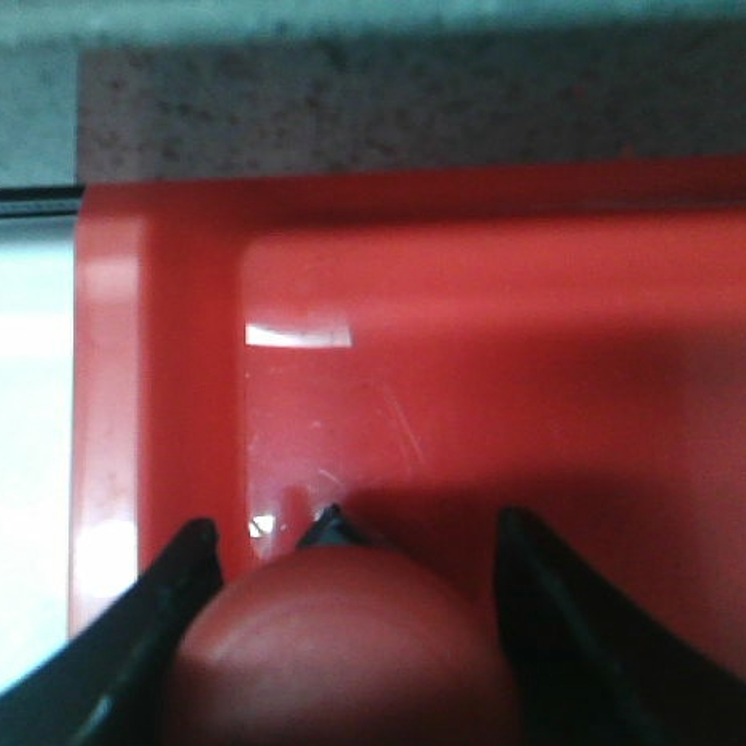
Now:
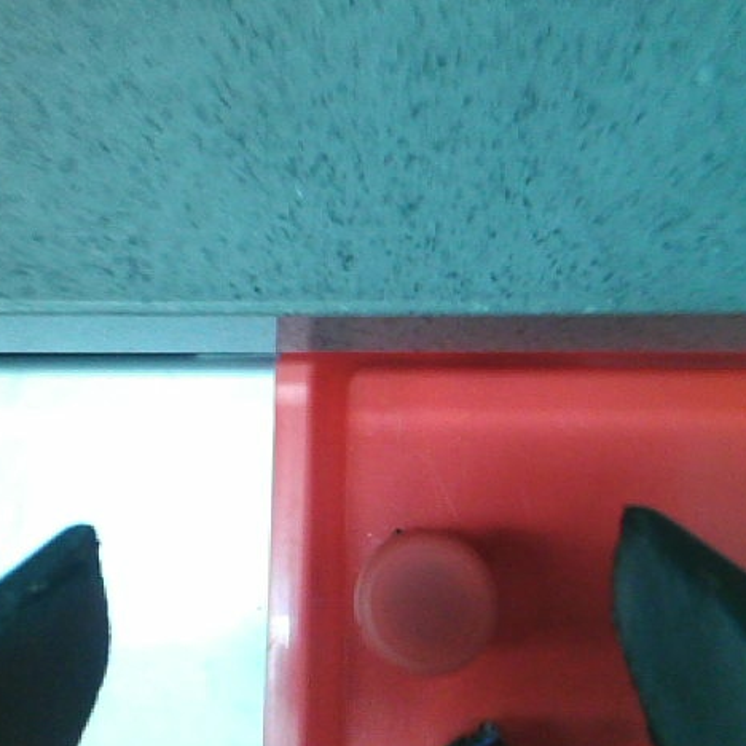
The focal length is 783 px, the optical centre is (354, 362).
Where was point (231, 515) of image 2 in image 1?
[40, 505]
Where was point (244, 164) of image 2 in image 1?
out of view
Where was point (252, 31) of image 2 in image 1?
out of view
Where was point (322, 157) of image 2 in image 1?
out of view
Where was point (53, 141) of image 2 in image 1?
out of view
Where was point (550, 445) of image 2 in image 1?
[607, 354]
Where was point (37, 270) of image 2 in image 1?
out of view
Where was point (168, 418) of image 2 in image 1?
out of view
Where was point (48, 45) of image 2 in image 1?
out of view
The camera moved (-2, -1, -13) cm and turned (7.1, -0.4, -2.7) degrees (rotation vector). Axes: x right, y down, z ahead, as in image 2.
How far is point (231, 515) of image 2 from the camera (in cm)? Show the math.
Match in image 1: (40, 505)
Lens distortion: small
Corrected for the turn = (40, 505) rotated by (-7.1, 0.4, 2.7) degrees = (28, 592)
Disparity in x = 28 - 231 = -203 px
Pixels from centre = 28 - 354 = -326 px
Depth = (focal length * move right - pixels from centre * move ahead) / disparity = (783 * (-2) - (-326) * (-13)) / (-203) = (-1566 - 4238) / (-203) = -5804 / (-203) = 28.6 cm
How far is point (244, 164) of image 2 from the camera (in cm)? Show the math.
Match in image 1: out of view, so can't triangulate
Depth by eye: about 21.4 cm
